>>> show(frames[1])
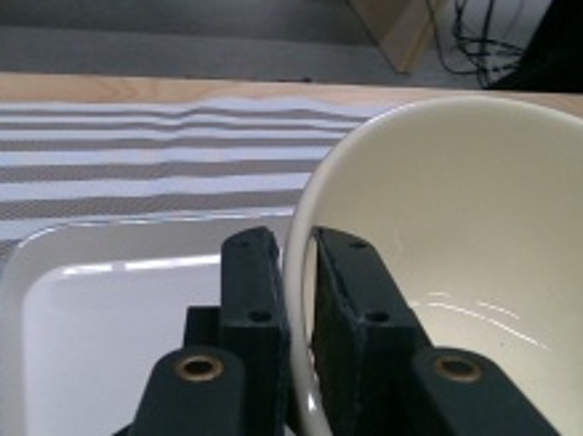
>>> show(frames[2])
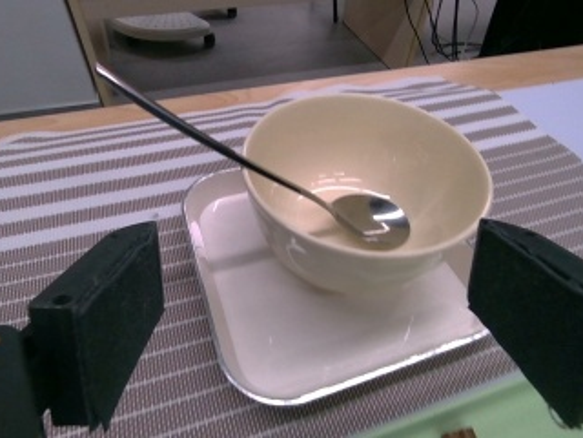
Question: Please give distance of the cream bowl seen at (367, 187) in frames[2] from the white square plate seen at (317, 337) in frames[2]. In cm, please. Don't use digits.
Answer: Ten centimetres.

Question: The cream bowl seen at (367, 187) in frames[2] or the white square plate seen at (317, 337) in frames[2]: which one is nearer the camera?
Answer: The white square plate.

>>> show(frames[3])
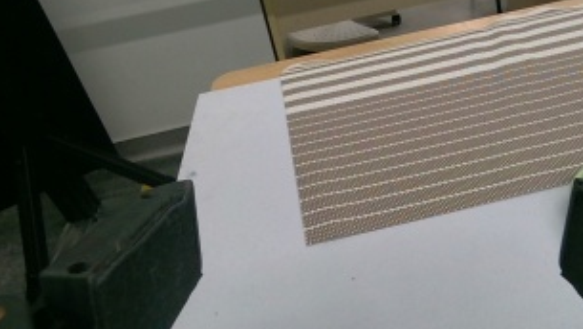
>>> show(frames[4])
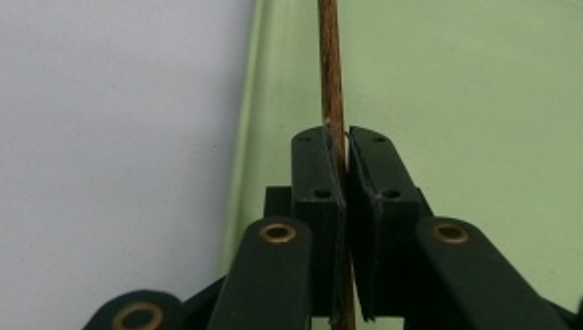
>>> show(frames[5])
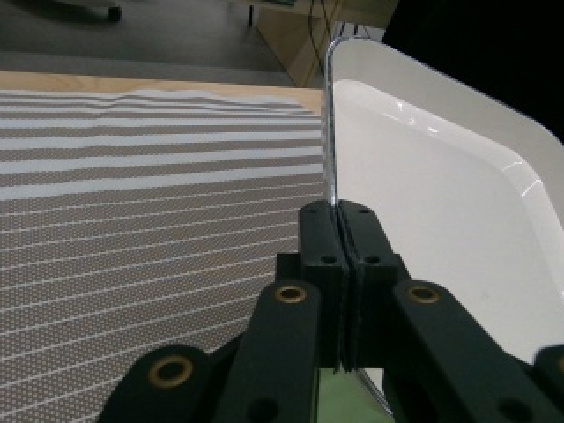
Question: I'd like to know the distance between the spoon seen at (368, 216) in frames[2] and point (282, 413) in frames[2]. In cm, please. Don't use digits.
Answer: Twelve centimetres.

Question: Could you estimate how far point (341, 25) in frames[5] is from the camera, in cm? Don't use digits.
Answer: One hundred sixty-three centimetres.

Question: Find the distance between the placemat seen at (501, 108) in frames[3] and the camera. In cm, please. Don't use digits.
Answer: Twenty-nine centimetres.

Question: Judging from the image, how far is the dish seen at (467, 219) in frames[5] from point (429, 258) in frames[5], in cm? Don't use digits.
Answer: Four centimetres.

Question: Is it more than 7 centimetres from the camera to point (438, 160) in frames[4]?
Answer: Yep.

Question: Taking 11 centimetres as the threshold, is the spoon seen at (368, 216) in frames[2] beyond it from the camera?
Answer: Yep.

